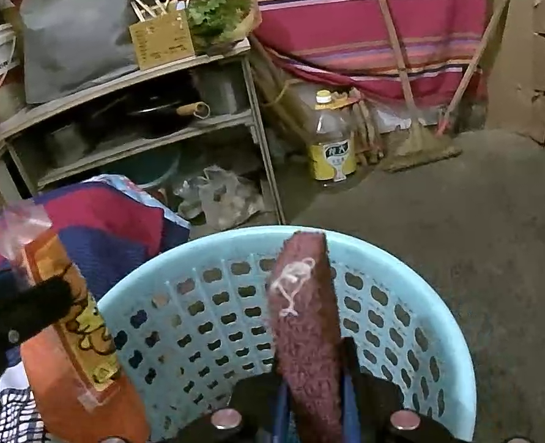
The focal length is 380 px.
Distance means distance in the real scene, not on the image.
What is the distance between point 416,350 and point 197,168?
1.065 metres

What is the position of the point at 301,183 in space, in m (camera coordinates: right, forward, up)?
(0.101, 1.310, 0.132)

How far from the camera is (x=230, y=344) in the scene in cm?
33.0

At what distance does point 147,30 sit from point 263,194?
0.615 meters

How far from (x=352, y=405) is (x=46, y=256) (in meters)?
0.136

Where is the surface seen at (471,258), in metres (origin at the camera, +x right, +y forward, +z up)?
(0.519, 0.887, -0.092)

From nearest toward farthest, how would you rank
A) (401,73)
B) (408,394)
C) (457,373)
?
(457,373)
(408,394)
(401,73)

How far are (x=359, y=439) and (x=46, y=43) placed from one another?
3.868 ft

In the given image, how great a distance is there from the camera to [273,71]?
1153mm

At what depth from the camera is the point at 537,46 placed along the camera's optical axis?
1114 millimetres

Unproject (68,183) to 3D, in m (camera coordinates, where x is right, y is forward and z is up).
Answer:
(-0.661, 1.085, 0.132)

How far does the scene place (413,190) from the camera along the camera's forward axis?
3.859 ft

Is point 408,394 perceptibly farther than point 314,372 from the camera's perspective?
Yes

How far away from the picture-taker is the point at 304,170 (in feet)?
4.468

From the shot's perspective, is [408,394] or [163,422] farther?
[163,422]

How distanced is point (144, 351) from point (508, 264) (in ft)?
2.982

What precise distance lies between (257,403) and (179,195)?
43.53 inches

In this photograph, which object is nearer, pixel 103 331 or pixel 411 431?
pixel 411 431

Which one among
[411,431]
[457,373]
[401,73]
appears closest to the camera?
[411,431]

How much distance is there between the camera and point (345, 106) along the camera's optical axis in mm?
1157

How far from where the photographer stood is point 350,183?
126.7 cm

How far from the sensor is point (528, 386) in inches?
22.27

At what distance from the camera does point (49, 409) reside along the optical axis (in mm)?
160
